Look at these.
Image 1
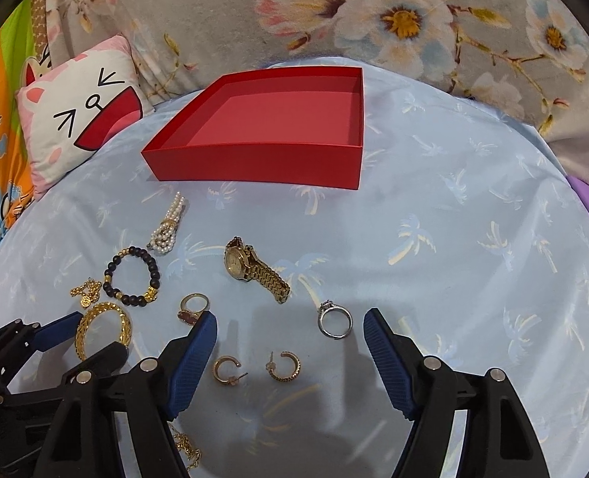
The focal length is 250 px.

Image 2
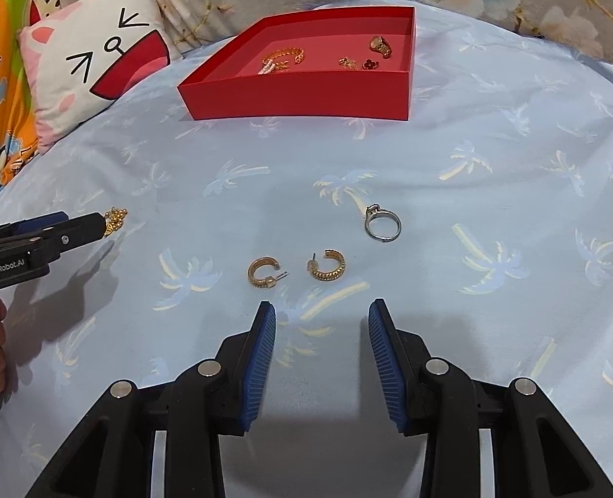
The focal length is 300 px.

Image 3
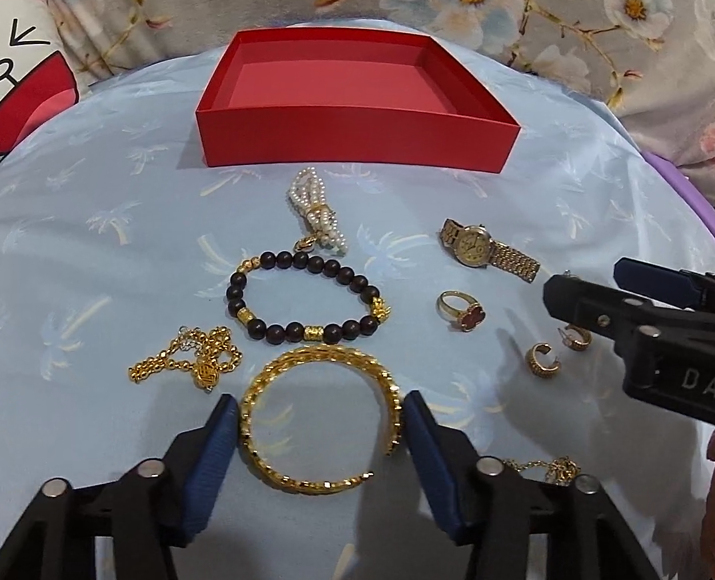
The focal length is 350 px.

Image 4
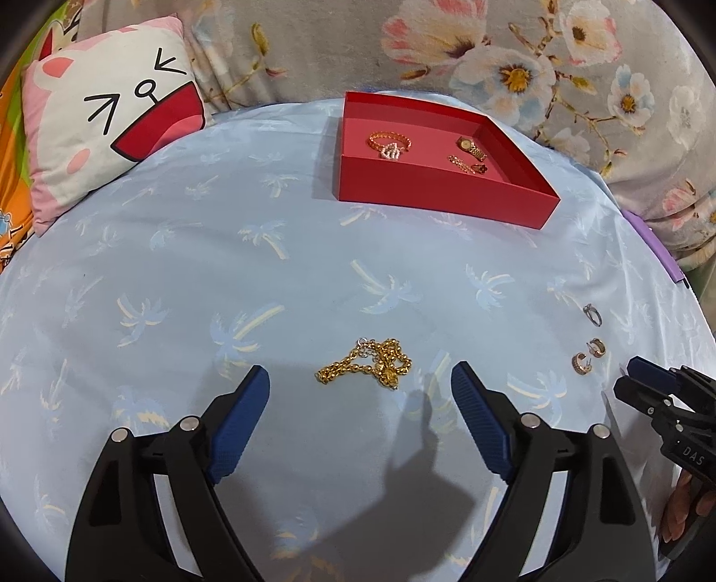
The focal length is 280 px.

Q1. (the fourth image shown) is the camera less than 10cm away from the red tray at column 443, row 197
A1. No

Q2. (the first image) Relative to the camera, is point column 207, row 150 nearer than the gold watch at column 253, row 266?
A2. No

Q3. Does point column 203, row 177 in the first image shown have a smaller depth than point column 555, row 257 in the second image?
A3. No

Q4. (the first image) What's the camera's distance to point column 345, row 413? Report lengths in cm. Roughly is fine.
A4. 10cm

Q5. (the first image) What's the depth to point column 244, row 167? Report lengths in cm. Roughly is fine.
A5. 23cm

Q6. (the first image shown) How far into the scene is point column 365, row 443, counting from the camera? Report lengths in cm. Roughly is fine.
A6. 9cm

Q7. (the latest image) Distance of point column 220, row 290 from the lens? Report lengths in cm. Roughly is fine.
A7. 16cm

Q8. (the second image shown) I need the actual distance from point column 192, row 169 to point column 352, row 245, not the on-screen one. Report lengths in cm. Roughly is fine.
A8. 16cm

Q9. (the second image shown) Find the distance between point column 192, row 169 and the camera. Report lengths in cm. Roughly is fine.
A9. 24cm

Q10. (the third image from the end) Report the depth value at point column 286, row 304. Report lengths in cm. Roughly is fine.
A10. 15cm

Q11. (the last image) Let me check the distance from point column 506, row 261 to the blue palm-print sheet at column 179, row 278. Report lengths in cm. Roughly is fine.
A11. 26cm

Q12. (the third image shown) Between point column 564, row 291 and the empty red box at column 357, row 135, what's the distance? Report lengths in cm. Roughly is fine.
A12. 17cm

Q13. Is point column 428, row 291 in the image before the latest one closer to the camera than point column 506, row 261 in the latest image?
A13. Yes

